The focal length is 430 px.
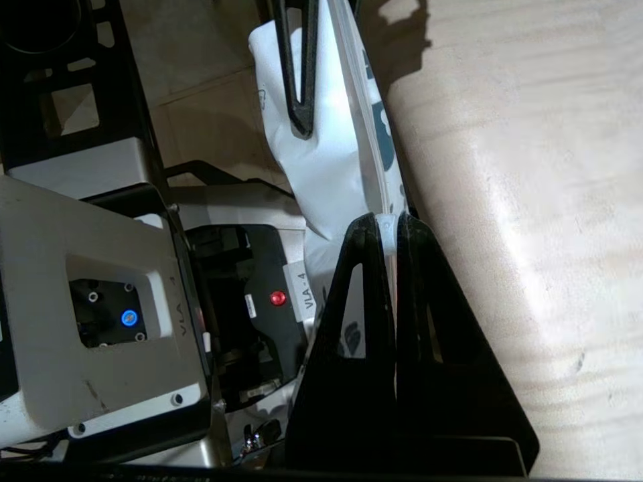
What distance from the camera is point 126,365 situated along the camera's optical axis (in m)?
0.309

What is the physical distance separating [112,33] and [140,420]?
0.420 metres

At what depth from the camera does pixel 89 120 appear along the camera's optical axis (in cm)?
49.0

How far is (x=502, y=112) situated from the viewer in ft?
0.811

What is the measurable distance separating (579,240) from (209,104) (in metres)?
1.072

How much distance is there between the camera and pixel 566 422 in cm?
22.1

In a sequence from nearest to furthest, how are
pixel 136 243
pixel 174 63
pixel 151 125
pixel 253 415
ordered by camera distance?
1. pixel 136 243
2. pixel 151 125
3. pixel 253 415
4. pixel 174 63

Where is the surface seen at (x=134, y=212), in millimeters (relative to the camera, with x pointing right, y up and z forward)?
(-199, 31, 477)

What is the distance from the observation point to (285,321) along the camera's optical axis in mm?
765

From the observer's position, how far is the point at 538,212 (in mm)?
237

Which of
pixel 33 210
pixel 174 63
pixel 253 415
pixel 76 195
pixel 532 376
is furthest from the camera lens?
pixel 174 63

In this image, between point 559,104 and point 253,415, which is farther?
point 253,415

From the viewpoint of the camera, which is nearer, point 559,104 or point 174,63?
point 559,104

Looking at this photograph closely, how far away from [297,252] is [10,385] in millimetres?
584

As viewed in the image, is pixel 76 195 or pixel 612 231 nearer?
pixel 612 231

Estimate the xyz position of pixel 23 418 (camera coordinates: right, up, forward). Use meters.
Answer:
(-0.137, -0.082, 0.208)

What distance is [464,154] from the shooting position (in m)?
0.249

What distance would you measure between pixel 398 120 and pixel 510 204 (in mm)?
89

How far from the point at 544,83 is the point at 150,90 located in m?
1.140

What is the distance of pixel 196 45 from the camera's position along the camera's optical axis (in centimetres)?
117.7

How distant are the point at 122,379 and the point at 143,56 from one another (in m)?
1.129

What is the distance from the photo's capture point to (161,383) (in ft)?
1.157

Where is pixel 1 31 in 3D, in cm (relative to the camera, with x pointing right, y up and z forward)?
(-31.6, 20.9, 45.0)
